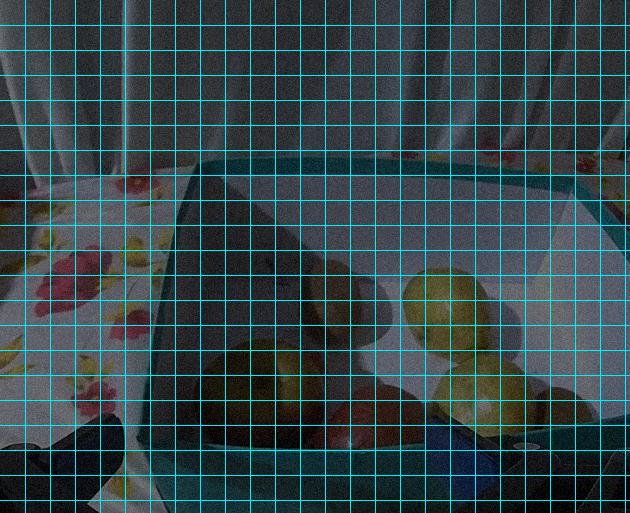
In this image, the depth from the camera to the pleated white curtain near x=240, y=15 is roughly 405 mm.
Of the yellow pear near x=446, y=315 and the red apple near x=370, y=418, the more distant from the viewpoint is the yellow pear.
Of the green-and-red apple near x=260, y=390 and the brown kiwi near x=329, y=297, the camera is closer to the green-and-red apple.
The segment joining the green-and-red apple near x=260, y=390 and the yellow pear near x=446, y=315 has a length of 129 mm.
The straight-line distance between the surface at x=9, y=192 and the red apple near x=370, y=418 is 453 mm.
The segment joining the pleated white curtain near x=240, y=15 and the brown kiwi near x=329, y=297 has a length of 275 mm.
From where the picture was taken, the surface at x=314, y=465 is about 158 mm away.
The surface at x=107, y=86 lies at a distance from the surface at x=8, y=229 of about 173 mm.
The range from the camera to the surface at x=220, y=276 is 366 mm.
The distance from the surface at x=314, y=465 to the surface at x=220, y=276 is 227 mm.
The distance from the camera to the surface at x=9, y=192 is 448 mm.
